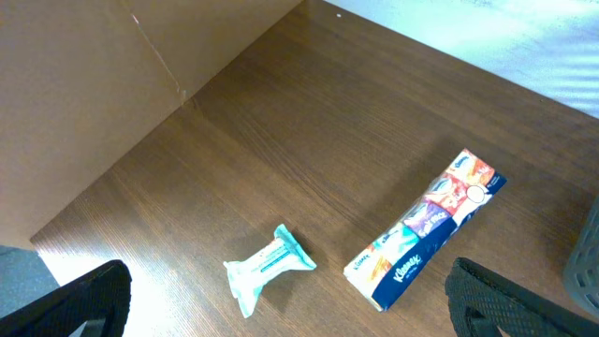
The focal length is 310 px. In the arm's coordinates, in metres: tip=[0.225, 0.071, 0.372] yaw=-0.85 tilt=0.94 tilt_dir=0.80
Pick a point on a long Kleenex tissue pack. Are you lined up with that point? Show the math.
Long Kleenex tissue pack: at (381, 271)
Where the gripper would land, going straight down: (325, 314)
Gap right in the image ≈ 0.077 m
Gap up in the image ≈ 0.051 m
Image right, in the arm's axes = (cos(yaw), sin(yaw)) = (cos(-0.85), sin(-0.85)) = (0.660, -0.751)
Image up, in the arm's axes = (-sin(yaw), cos(yaw)) = (0.751, 0.660)
Move = gap right × image right + gap up × image up = 0.077 × (0.660, -0.751) + 0.051 × (0.751, 0.660) = (0.089, -0.024) m
New position = tip + move = (0.225, 0.071) + (0.089, -0.024) = (0.314, 0.047) m
Distance to move = √(0.089² + (-0.024)²) = 0.092 m
Lined up (within 0.02 m)? 0.092 ≥ 0.02, so no
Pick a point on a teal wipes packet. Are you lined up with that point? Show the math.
Teal wipes packet: at (282, 256)
Where the gripper would land, going straight down: (325, 314)
Gap right in the image ≈ -0.060 m
Gap up in the image ≈ 0.074 m
Image right, in the arm's axes = (cos(yaw), sin(yaw)) = (cos(-0.85), sin(-0.85)) = (0.660, -0.751)
Image up, in the arm's axes = (-sin(yaw), cos(yaw)) = (0.751, 0.660)
Move = gap right × image right + gap up × image up = -0.060 × (0.660, -0.751) + 0.074 × (0.751, 0.660) = (0.016, 0.094) m
New position = tip + move = (0.225, 0.071) + (0.016, 0.094) = (0.241, 0.165) m
Distance to move = √(0.016² + 0.094²) = 0.095 m
Lined up (within 0.02 m)? 0.095 ≥ 0.02, so no
